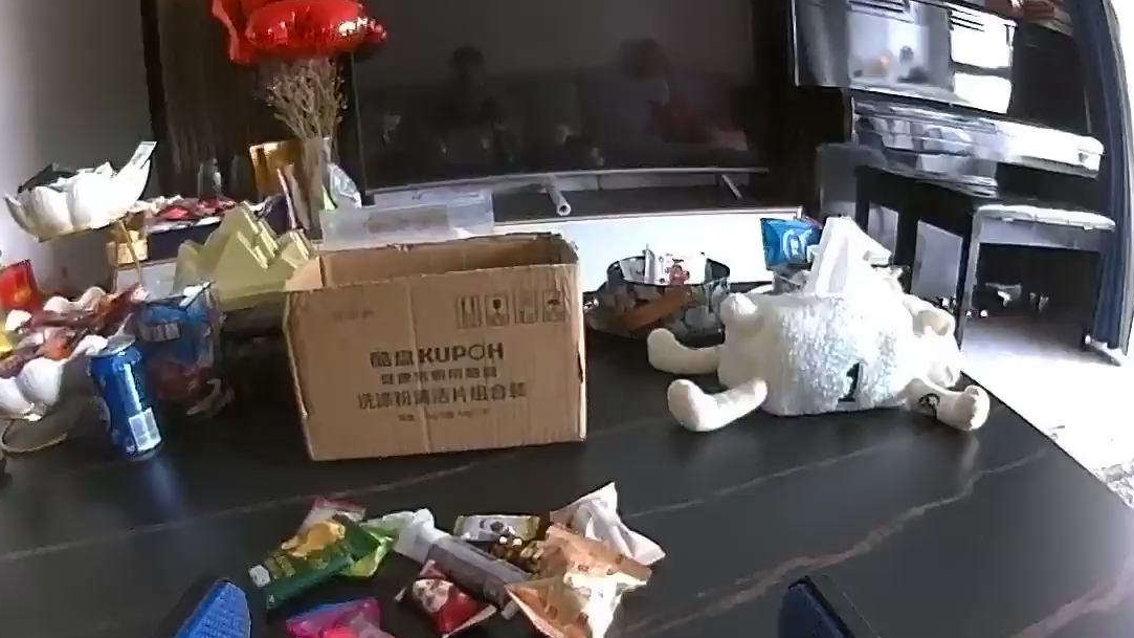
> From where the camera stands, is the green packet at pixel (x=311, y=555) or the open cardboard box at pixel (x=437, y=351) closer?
The green packet is nearer.
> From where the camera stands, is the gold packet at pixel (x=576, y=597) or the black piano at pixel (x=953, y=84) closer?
The gold packet is nearer.
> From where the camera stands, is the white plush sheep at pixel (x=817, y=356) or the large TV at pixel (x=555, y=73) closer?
The white plush sheep is nearer.
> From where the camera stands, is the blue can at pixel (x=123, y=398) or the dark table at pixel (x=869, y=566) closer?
The dark table is nearer.
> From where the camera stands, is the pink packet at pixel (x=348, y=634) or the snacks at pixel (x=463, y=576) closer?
The pink packet is nearer.
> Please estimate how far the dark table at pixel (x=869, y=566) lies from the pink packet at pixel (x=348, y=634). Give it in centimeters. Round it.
My estimate is 32 cm.
